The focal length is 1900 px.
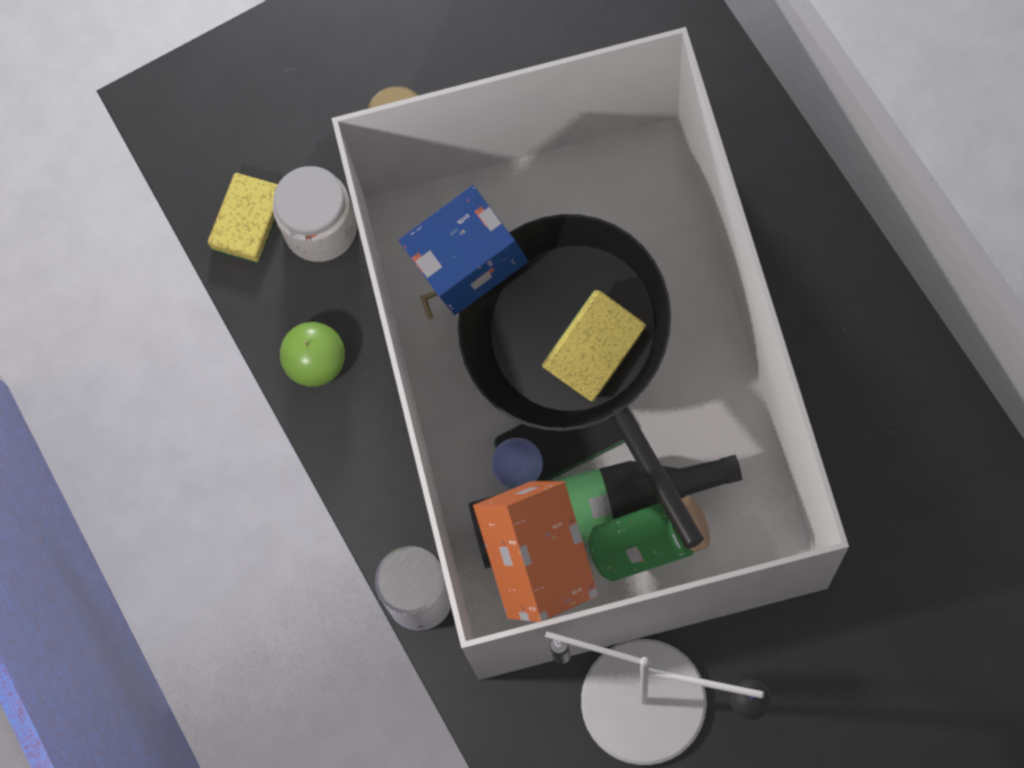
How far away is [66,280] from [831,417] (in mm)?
1383

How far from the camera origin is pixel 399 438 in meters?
2.193

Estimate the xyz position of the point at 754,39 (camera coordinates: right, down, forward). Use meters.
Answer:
(0.294, -0.417, 2.301)

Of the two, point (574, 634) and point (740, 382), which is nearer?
point (574, 634)

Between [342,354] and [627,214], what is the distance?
1.240ft

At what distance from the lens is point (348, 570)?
2852 millimetres

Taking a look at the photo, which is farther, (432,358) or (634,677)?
(432,358)

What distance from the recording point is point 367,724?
2.783 meters

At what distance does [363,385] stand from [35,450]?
878 millimetres

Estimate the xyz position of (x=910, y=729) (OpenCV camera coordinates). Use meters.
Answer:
(0.432, 0.375, 2.061)

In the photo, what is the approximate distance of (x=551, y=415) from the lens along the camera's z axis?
6.849 feet

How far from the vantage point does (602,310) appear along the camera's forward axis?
2.055 metres

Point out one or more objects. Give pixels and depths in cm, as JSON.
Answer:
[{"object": "battery", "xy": [560, 651], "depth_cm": 184.9}, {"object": "box", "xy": [463, 250], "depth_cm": 203.0}]

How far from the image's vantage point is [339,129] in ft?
6.794

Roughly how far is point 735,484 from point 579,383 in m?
0.232

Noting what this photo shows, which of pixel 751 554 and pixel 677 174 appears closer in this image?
pixel 751 554

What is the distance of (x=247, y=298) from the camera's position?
2.255 metres

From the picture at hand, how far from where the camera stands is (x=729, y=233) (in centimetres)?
211.6
